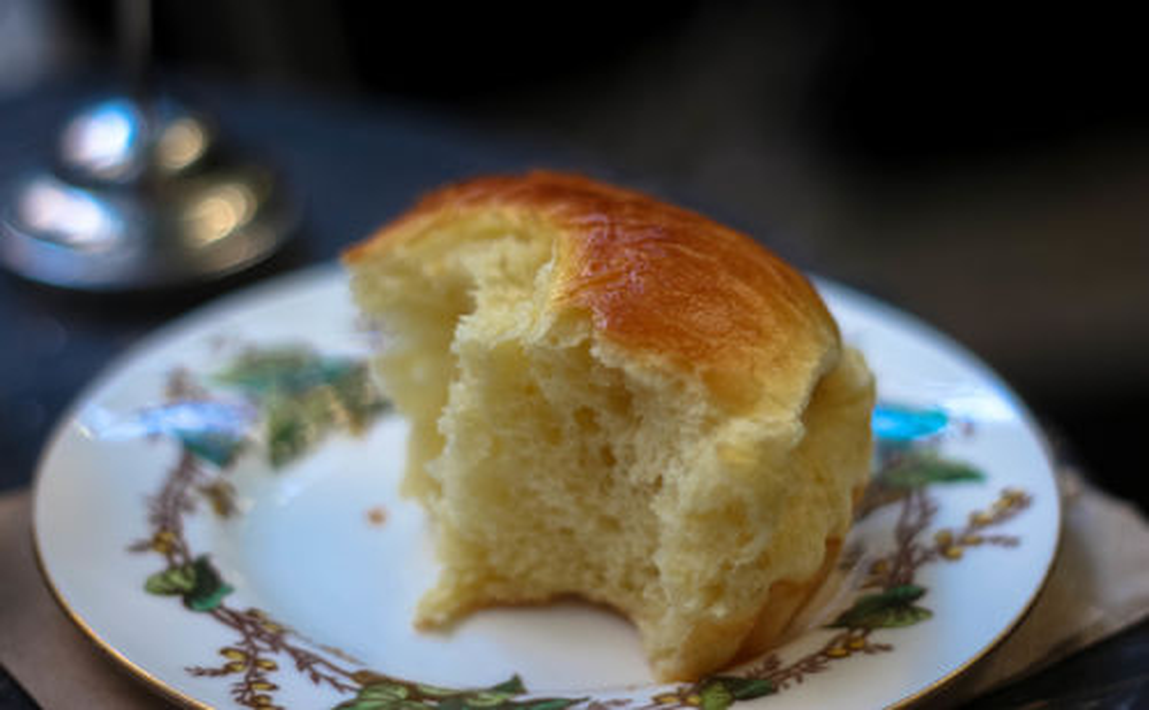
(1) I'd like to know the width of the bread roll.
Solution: 8 cm
